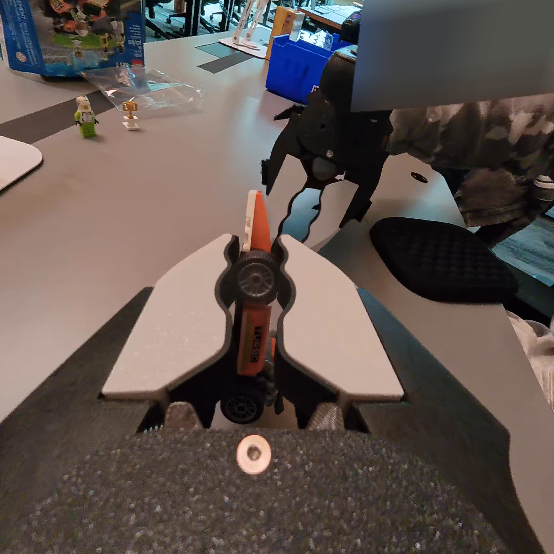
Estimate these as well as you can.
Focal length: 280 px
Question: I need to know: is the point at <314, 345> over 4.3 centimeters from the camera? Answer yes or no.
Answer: Yes

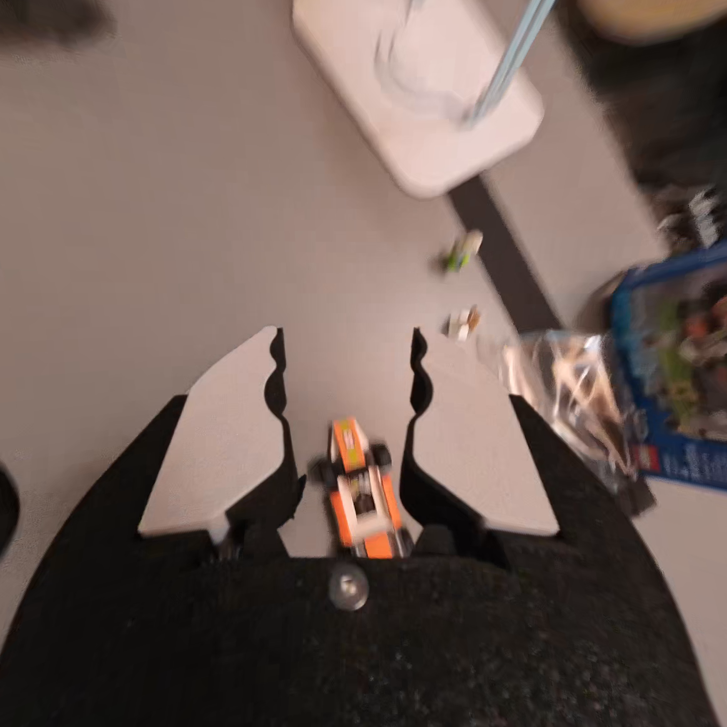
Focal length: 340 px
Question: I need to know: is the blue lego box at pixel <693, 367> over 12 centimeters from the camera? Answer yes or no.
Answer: Yes

